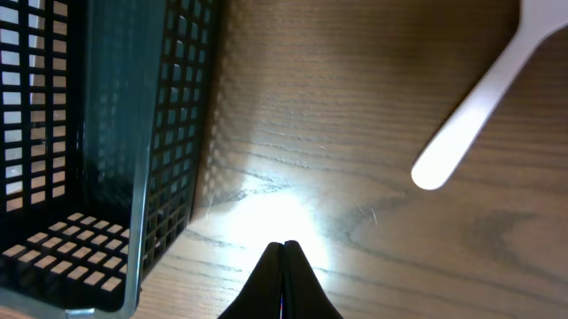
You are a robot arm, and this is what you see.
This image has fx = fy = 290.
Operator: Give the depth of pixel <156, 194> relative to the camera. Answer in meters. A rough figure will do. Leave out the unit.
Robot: 0.16
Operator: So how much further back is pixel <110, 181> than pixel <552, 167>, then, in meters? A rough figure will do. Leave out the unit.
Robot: 0.06
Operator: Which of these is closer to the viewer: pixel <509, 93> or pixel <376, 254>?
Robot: pixel <509, 93>
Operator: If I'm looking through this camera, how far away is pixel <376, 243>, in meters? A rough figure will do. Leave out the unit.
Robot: 0.21
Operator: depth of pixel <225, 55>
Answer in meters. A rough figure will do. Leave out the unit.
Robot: 0.20
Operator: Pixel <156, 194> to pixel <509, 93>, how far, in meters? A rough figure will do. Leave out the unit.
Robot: 0.22
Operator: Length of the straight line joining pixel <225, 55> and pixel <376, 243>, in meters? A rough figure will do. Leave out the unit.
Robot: 0.17
